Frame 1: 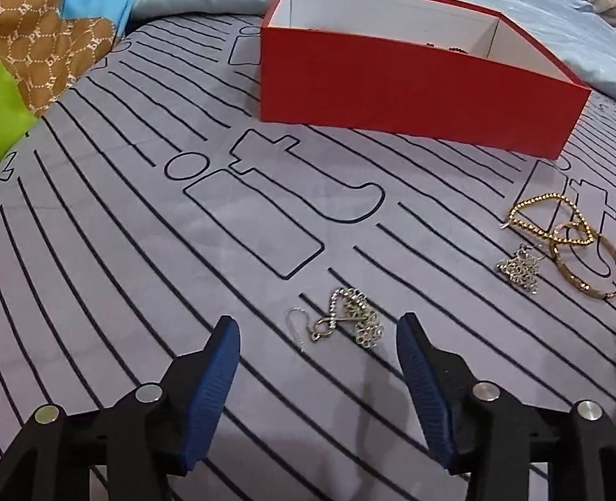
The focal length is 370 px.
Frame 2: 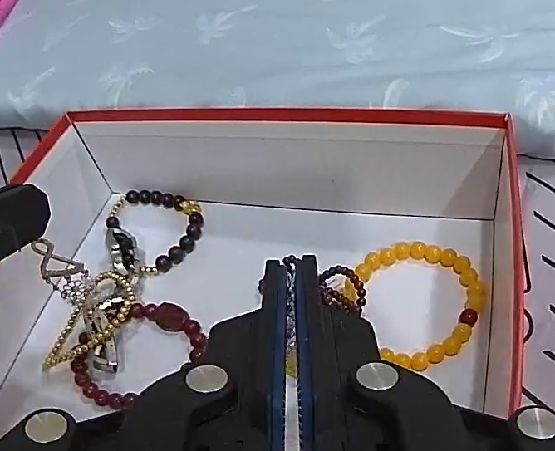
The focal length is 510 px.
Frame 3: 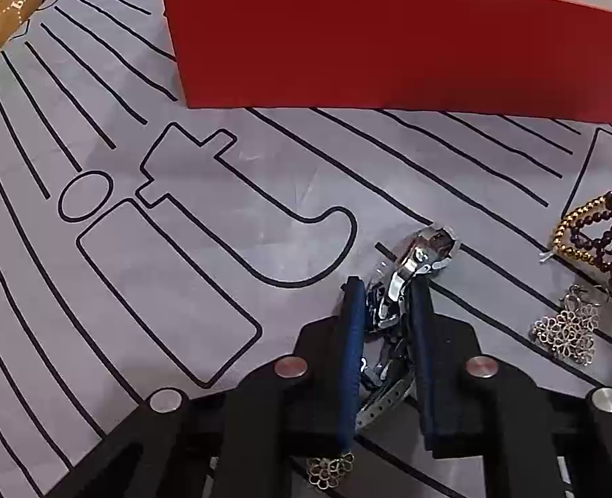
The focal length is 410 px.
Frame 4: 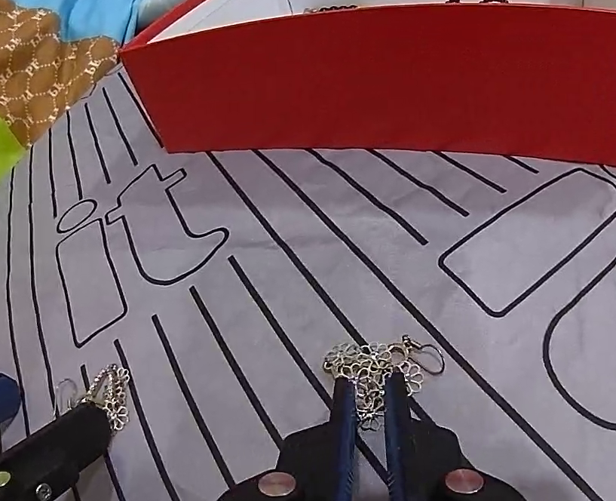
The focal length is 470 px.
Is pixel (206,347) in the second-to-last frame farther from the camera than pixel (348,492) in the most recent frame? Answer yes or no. yes
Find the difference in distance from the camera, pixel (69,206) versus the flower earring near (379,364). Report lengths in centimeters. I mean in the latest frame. ~11.5 centimeters
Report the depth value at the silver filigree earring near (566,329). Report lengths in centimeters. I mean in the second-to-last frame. ~12.1 centimeters
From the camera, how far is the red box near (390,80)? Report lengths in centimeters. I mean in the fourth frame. ~16.8 centimeters
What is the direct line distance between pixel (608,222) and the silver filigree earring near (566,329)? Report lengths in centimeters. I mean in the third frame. ~5.7 centimeters
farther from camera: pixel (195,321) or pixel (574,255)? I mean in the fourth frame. pixel (195,321)
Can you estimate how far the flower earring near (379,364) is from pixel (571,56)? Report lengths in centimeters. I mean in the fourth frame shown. ~12.1 centimeters
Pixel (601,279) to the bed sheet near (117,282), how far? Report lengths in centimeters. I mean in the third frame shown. ~17.8 centimeters
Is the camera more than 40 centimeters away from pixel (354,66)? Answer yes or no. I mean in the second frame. no
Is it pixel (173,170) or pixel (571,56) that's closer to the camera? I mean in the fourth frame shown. pixel (571,56)
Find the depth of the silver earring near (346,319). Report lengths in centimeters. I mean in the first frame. ~15.0 centimeters
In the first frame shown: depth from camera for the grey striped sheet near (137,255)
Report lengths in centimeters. ~15.9 centimeters
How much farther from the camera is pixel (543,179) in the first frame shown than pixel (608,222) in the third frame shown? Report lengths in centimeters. 7.5 centimeters
